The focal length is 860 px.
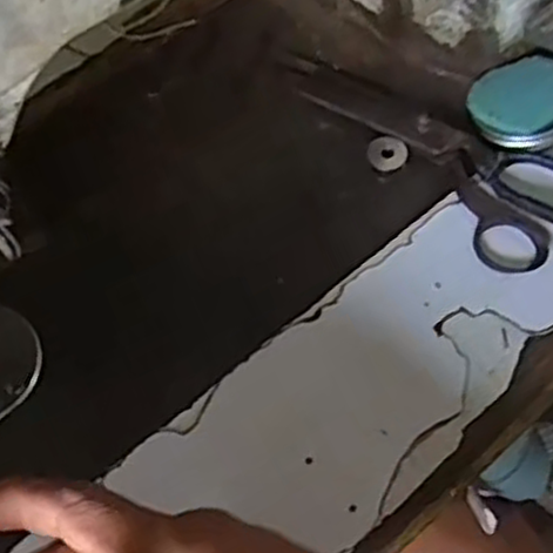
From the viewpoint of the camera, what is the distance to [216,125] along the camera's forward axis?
0.47 m

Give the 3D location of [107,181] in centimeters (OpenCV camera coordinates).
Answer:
(-8.5, -4.7, 45.1)

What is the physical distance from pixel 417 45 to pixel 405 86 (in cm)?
2.3

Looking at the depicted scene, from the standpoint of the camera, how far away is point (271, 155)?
1.503 ft

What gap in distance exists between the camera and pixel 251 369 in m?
0.39

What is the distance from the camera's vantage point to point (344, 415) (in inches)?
14.74

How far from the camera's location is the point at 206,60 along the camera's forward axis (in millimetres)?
493

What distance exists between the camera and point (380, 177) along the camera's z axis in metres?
0.45

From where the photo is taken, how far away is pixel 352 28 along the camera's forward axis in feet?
1.64

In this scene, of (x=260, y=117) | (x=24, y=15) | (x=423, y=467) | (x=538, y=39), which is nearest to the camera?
(x=24, y=15)

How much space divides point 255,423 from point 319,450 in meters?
0.03

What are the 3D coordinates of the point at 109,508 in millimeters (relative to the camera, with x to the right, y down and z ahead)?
(-52, 73, 264)

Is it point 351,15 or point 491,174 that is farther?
point 351,15

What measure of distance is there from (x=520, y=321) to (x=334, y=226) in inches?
4.13

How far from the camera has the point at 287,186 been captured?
0.45 m

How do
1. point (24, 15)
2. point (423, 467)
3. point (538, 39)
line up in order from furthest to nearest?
point (538, 39), point (423, 467), point (24, 15)

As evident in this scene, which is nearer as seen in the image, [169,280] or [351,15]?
[169,280]

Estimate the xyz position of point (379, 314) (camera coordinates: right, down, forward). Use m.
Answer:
(0.048, 0.018, 0.397)

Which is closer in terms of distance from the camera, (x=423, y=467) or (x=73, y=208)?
(x=423, y=467)

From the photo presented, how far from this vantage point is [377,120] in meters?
0.46

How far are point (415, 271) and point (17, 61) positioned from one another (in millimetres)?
208

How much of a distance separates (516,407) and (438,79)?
190mm

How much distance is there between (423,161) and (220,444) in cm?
18.2
